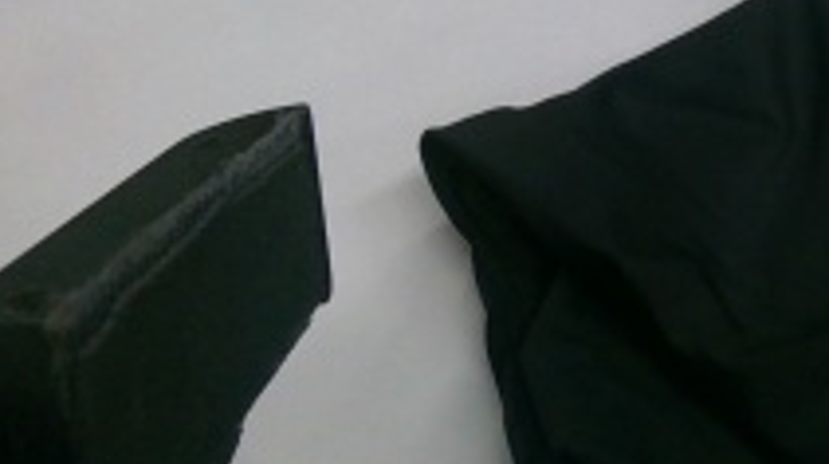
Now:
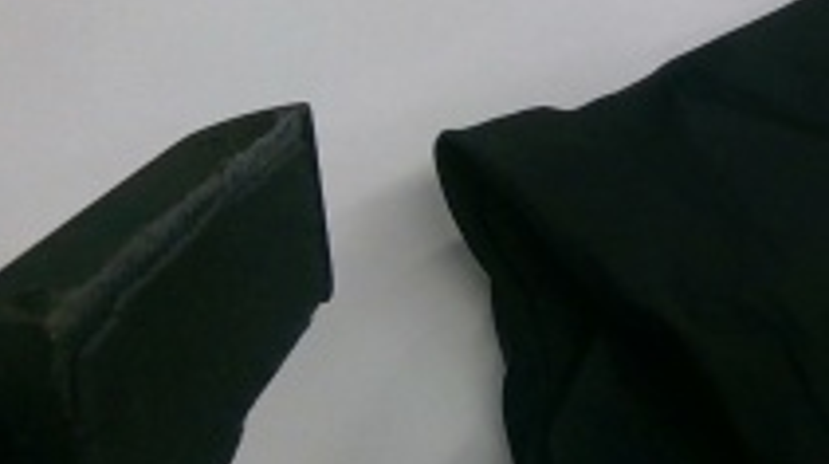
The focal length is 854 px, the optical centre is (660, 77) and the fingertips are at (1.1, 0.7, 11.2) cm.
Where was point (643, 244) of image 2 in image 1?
[588, 201]
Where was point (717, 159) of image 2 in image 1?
[648, 136]
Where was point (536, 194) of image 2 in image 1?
[502, 173]
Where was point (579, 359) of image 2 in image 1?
[543, 296]
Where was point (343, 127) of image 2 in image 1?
[344, 141]
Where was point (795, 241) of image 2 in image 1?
[712, 195]
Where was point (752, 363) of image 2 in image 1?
[676, 283]
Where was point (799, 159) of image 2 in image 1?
[716, 133]
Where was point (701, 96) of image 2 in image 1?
[637, 92]
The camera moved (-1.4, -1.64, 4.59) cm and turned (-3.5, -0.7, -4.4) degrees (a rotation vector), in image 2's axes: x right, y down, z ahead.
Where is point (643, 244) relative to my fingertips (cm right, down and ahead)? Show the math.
Match in image 1: (588, 201)
Lens distortion: small
With the camera's turn undone = (588, 201) rotated by (3.5, 0.7, 4.4) degrees = (592, 143)
Shift in y = 143 - 244 = -101 px
Pixels from centre = 143 - 77 = 66 px
Depth = (focal length * move down - pixels from centre * move ahead) / shift = (854 * (-1.64) - 66 * 4.59) / (-101) = (-1400.56 - 302.94) / (-101) = -1703.5 / (-101) = 16.9 cm
Right of the camera = (x - centre x) * depth / focal length = (643 - 660) * 16.9 / 854 = -0.3 cm
Down from the camera = (y - centre y) * depth / focal length = (244 - 77) * 16.9 / 854 = 3.3 cm
Offset = (right, down, depth) - fingertips = (-0.3, 3.3, 16.9) - (1.1, 0.7, 11.2) = (-1.4, 2.6, 5.7) cm
Between the fingers? no
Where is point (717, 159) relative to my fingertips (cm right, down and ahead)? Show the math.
Match in image 1: (648, 136)
Lens distortion: small
With the camera's turn undone = (648, 136) rotated by (3.5, 0.7, 4.4) degrees = (656, 83)
Shift in y = 83 - 159 = -76 px
Pixels from centre = 83 - 77 = 6 px
Depth = (focal length * move down - pixels from centre * move ahead) / shift = (854 * (-1.64) - 6 * 4.59) / (-76) = (-1400.56 - 27.54) / (-76) = -1428.1 / (-76) = 18.8 cm
Right of the camera = (x - centre x) * depth / focal length = (717 - 660) * 18.8 / 854 = 1.3 cm
Down from the camera = (y - centre y) * depth / focal length = (159 - 77) * 18.8 / 854 = 1.8 cm
Offset = (right, down, depth) - fingertips = (1.3, 1.8, 18.8) - (1.1, 0.7, 11.2) = (0.2, 1.1, 7.6) cm
Between the fingers? no
